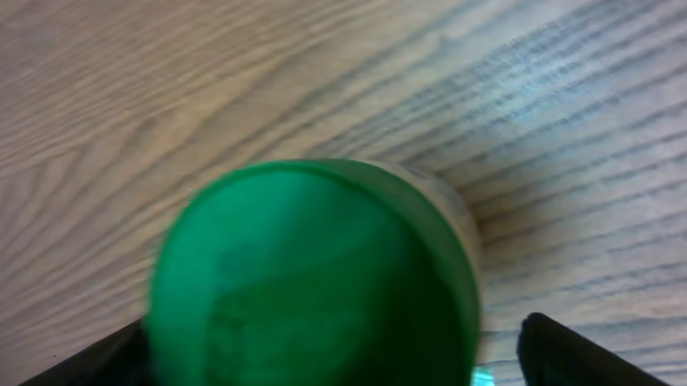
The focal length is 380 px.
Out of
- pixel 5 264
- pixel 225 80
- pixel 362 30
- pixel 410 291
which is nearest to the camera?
pixel 410 291

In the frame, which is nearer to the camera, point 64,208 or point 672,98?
point 672,98

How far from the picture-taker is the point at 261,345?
0.067 metres

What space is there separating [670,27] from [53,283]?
30.2cm

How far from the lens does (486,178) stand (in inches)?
5.29

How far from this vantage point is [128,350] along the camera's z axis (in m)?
0.075

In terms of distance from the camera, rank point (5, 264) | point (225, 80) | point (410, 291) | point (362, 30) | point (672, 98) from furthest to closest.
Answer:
point (5, 264)
point (225, 80)
point (362, 30)
point (672, 98)
point (410, 291)

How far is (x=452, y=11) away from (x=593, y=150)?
2.71 inches

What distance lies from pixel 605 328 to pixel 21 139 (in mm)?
298

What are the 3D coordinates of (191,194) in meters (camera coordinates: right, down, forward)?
(-0.071, 0.001, 0.180)

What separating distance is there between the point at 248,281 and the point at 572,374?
6.4 cm

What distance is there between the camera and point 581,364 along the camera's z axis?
0.069 metres

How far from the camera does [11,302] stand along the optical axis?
23.0cm

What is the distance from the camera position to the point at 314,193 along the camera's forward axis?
6.4 centimetres

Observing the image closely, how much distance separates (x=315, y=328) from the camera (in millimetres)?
64

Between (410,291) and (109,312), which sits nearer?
(410,291)

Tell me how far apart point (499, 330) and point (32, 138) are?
0.851ft

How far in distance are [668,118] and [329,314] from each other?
0.124 meters

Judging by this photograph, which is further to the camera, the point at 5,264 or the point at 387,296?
the point at 5,264

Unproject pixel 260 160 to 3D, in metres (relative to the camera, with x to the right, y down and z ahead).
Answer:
(-0.036, -0.014, 0.166)

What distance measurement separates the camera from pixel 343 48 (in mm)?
151

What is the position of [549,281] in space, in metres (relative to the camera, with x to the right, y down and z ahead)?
(0.071, 0.030, 0.129)

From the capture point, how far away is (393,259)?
6.1 cm
